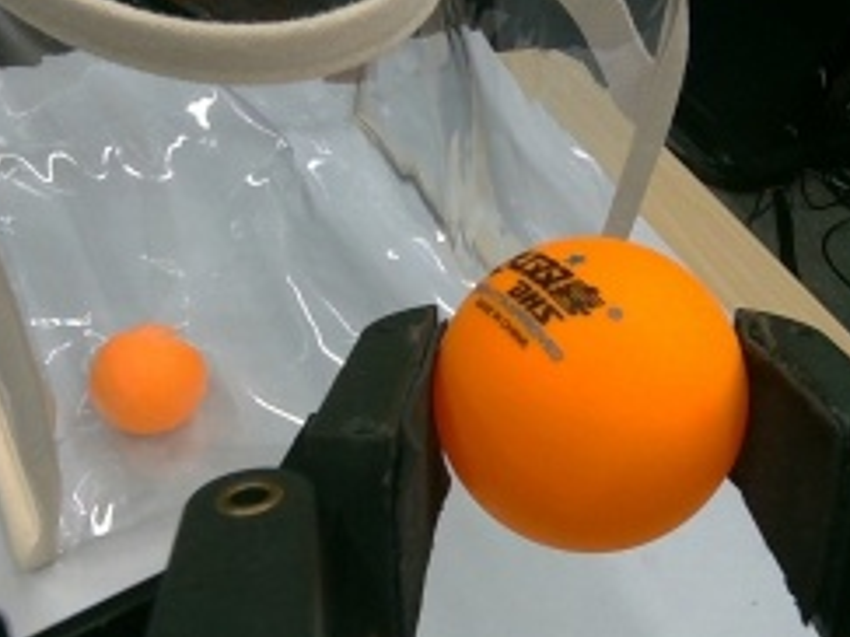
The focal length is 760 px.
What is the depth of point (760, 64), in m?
1.511
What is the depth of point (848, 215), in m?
1.736
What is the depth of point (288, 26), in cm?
12.3
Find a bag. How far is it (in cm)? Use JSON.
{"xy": [239, 117], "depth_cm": 41.1}
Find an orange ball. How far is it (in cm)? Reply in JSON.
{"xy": [145, 386], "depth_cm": 26.8}
